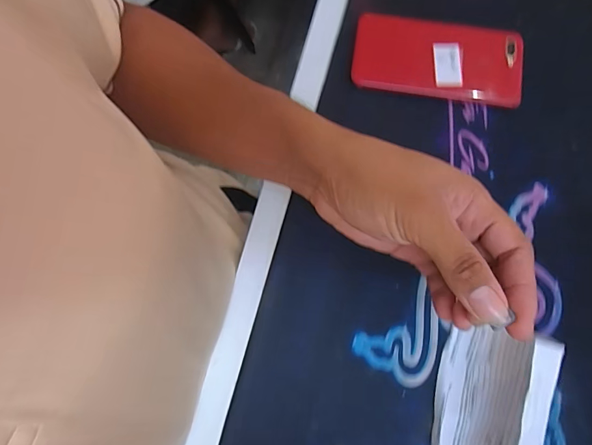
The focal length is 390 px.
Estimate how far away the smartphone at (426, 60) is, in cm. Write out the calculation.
Edges: (354, 48), (522, 72)
Real size parallel to the image plane ≈ 15.6 cm
Apparent size = √((522 - 354)² + (72 - 48)²) = 170 px
Distance from the camera = focal length · real size / apparent size = 390 · 15.6 / 170 = 35.8 cm
